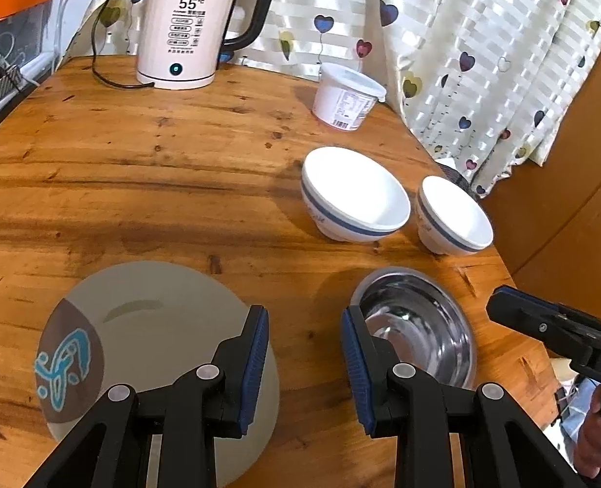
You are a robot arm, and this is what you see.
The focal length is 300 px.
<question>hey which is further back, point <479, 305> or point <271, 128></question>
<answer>point <271, 128></answer>
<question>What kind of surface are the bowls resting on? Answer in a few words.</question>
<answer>A brown wooden tabletop</answer>
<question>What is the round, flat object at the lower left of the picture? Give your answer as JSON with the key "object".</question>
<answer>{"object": "plate"}</answer>
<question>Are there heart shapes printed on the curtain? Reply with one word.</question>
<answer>Yes</answer>
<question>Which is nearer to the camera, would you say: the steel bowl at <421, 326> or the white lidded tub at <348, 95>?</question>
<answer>the steel bowl</answer>
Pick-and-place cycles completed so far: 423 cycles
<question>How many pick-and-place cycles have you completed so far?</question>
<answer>I have completed 423 pick-and-place cycles so far.</answer>
